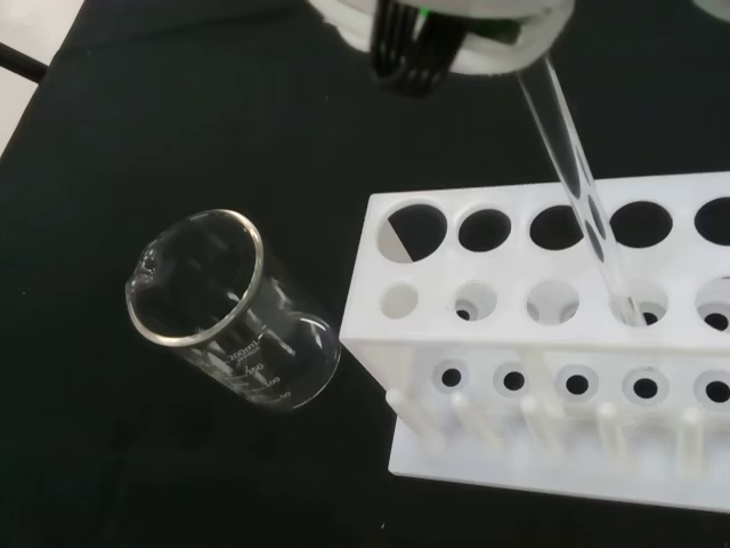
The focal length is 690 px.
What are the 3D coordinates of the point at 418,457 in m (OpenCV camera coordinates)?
(0.023, 0.086, 0.330)

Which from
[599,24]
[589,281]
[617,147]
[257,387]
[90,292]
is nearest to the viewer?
[589,281]

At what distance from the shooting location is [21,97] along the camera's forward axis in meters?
2.139

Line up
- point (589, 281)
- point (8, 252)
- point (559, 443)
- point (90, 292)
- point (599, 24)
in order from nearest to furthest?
1. point (589, 281)
2. point (559, 443)
3. point (599, 24)
4. point (90, 292)
5. point (8, 252)

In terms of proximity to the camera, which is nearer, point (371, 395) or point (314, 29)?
point (371, 395)

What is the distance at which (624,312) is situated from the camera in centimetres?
24.8

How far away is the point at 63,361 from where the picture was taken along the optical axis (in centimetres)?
45.2

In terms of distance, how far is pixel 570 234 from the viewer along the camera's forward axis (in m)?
0.367

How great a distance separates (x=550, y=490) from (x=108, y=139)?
0.429 meters

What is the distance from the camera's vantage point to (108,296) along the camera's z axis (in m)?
0.466

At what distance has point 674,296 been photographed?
0.237 m

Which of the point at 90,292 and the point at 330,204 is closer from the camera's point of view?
the point at 330,204

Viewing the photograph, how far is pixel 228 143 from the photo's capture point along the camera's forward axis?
1.645 ft

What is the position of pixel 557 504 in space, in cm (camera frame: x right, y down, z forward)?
(8.1, 9.9, 30.3)

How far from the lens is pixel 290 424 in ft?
1.211

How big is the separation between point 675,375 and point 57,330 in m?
0.377

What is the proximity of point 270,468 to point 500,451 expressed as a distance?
12.0 cm

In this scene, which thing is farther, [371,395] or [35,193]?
[35,193]

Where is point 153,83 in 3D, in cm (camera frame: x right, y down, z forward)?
(-17.5, -15.6, 57.2)

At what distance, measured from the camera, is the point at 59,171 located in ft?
1.826

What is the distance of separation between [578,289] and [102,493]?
28.7cm

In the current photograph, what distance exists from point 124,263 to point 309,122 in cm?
15.9

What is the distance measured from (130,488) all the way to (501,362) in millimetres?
213
